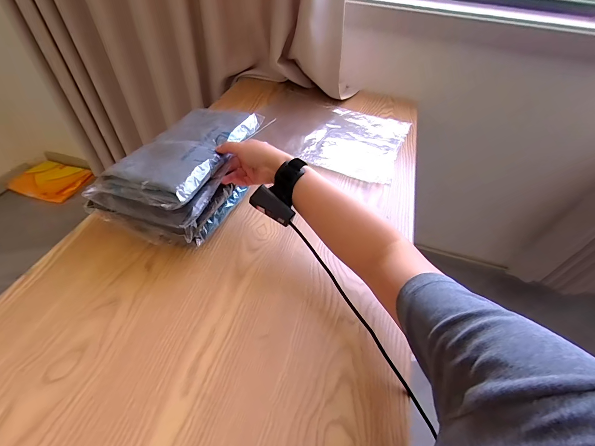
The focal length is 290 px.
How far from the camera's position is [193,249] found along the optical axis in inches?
19.52

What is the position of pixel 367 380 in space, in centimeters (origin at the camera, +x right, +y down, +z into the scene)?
(9.2, 20.5, 38.1)

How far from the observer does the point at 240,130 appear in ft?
1.742

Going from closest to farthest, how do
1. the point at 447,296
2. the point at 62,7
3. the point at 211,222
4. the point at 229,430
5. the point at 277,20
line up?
the point at 447,296, the point at 229,430, the point at 211,222, the point at 277,20, the point at 62,7

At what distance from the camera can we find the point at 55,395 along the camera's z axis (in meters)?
0.350

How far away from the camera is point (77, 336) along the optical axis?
0.395m

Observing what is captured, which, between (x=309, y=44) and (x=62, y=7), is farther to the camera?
(x=62, y=7)

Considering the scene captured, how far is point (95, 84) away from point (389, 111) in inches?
42.73

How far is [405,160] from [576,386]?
616 millimetres

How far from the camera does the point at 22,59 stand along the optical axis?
1.526 metres

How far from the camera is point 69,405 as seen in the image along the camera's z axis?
1.133 ft

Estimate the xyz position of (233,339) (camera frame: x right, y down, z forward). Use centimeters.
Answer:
(-8.8, 16.2, 40.6)

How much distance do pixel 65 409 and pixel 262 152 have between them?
407 mm

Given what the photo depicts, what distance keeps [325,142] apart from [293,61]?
13.54 inches

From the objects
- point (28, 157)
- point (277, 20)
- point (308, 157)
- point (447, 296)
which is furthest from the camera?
point (28, 157)

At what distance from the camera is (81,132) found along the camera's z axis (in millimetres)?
1254

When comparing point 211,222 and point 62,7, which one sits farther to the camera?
point 62,7

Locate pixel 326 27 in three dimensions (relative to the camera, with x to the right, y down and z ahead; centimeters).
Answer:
(7.5, -51.1, 76.3)

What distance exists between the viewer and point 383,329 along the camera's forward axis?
1.407 ft

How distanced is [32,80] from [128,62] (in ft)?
3.554

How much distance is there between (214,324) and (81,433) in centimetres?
17.8

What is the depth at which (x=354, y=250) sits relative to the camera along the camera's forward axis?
0.390 metres
